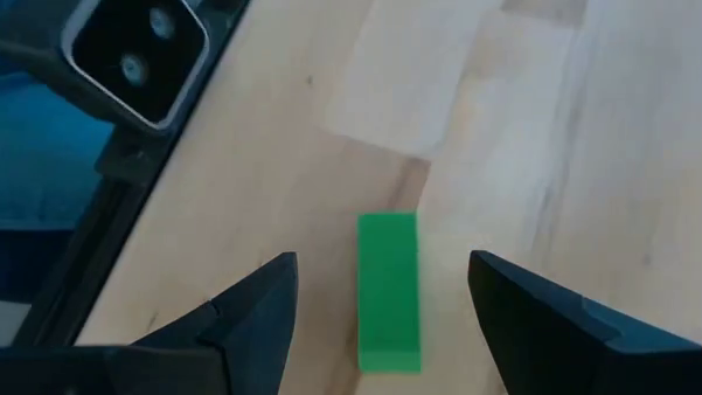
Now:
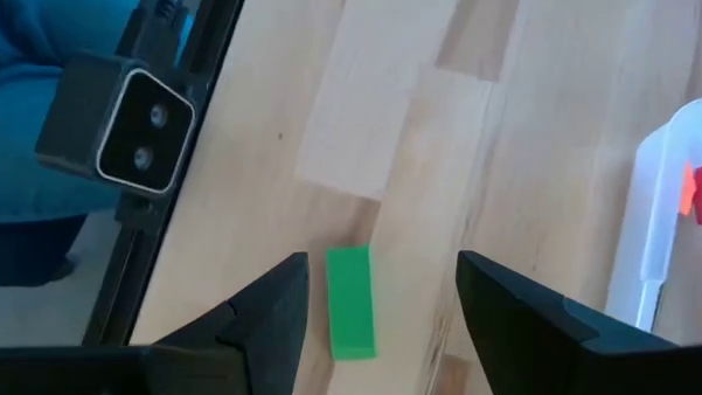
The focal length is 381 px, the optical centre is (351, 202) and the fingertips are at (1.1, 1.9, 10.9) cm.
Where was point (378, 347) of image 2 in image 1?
[424, 355]
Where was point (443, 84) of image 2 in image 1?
[511, 31]
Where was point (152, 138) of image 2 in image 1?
[150, 49]
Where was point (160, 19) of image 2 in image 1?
out of view
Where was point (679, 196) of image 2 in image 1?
out of view
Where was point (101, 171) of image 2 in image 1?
[73, 62]
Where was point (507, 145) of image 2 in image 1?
[597, 100]
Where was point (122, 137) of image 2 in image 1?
[107, 27]
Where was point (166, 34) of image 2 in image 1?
out of view
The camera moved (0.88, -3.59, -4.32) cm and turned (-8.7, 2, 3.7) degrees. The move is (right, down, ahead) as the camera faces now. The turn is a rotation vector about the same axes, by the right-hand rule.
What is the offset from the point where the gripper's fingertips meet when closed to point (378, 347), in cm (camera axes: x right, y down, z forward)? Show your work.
Same point in image 1: (424, 355)
Lens distortion: small
Corrected for the turn = (424, 355) rotated by (8.7, -2, -3.7) degrees = (415, 286)
Shift in y = 286 - 347 = -61 px
Pixels from centre = 286 - 202 = 84 px
Depth = (focal length * move down - pixels from centre * move ahead) / shift = (381 * (-3.59) - 84 * (-4.32)) / (-61) = (-1367.79 - (-362.88)) / (-61) = -1004.91 / (-61) = 16.5 cm
Right of the camera = (x - centre x) * depth / focal length = (378 - 351) * 16.5 / 381 = 1.2 cm
Down from the camera = (y - centre y) * depth / focal length = (347 - 202) * 16.5 / 381 = 6.3 cm
From the fingertips = (right, down, depth) - fingertips = (1.2, 6.3, 16.5) - (1.1, 1.9, 10.9) = (0.1, 4.4, 5.6) cm
Would closing now pinch that exact spot? no
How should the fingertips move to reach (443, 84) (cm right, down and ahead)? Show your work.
Same point in image 1: (511, 31)
Lens distortion: small
Corrected for the turn = (511, 31) rotated by (8.7, -2, -3.7) degrees = (495, -52)
Shift in y = -52 - 84 = -136 px
Pixels from centre = -52 - 202 = -254 px
Depth = (focal length * move down - pixels from centre * move ahead) / shift = (381 * (-3.59) - (-254) * (-4.32)) / (-136) = (-1367.79 - 1097.28) / (-136) = -2465.07 / (-136) = 18.1 cm
Right of the camera = (x - centre x) * depth / focal length = (443 - 351) * 18.1 / 381 = 4.4 cm
Down from the camera = (y - centre y) * depth / focal length = (84 - 202) * 18.1 / 381 = -5.6 cm
From the fingertips = (right, down, depth) - fingertips = (4.4, -5.6, 18.1) - (1.1, 1.9, 10.9) = (3.3, -7.5, 7.2) cm
Would closing now pinch that exact spot? no
